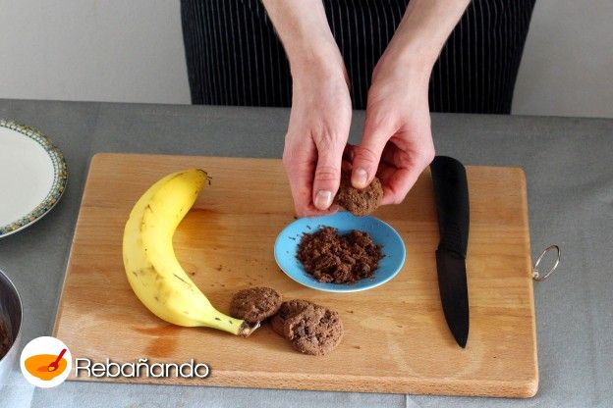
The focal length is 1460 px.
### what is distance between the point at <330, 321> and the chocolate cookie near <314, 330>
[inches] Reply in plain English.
The point at <330, 321> and the chocolate cookie near <314, 330> sit about 0.8 in from each other.

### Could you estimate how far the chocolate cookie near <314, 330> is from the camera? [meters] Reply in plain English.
From the lens, the chocolate cookie near <314, 330> is about 1.274 m away.

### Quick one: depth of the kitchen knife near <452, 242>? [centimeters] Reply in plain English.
Relative to the camera, the kitchen knife near <452, 242> sits at a depth of 136.5 cm.

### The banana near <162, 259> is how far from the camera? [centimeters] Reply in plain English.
The camera sees the banana near <162, 259> at a depth of 130.6 cm.

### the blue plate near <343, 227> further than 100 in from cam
no

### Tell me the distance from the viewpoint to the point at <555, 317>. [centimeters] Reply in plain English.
The point at <555, 317> has a depth from the camera of 134.0 cm.

